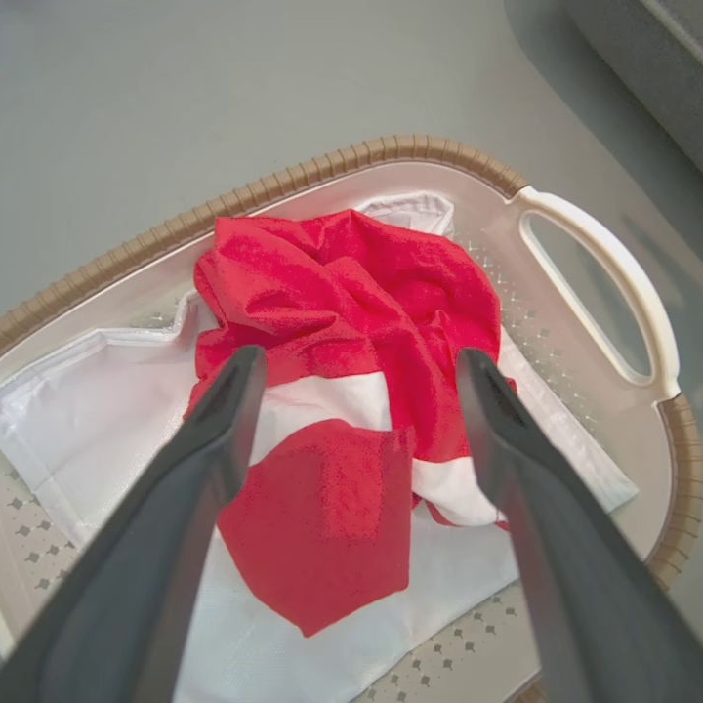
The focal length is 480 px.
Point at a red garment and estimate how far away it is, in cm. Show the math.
Location: (361, 296)
Endpoints: (338, 618), (350, 211)
Span in pixels = √((350 - 338)² + (618 - 211)²) = 407 px
True span ≈ 18.2 cm
Distance = focal length · true span / span in pixels = 480 · 18.2 / 407 = 21.5 cm
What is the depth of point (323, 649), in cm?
23.7
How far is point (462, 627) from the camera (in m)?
0.232
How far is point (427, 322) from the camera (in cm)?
24.0
